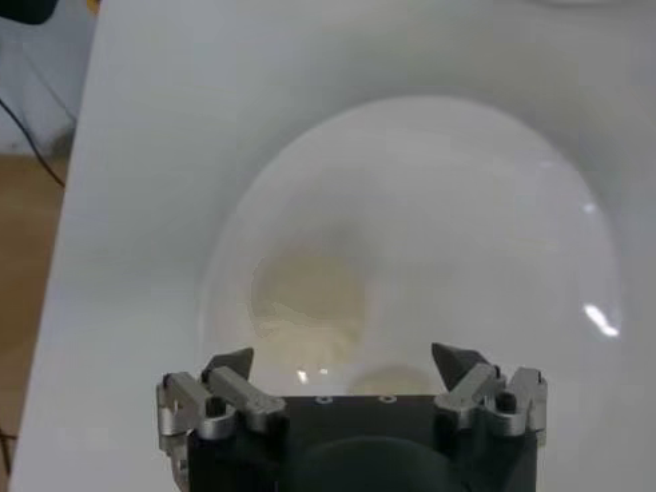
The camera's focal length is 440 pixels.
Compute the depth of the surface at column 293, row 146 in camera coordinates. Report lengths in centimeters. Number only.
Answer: 27.9
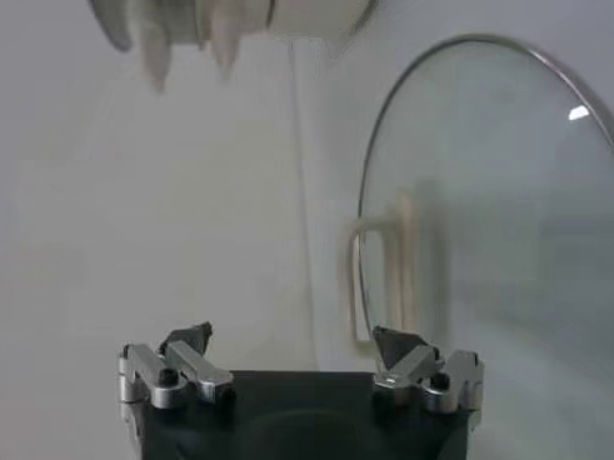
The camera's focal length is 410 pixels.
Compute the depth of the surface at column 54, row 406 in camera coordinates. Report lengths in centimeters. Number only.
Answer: 61.1
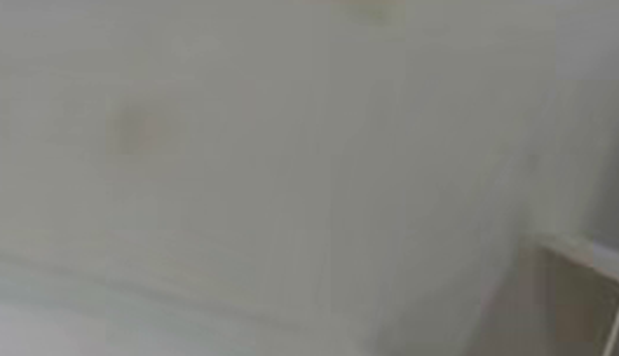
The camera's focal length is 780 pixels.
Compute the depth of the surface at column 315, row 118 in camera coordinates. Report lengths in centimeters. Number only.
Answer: 71.6
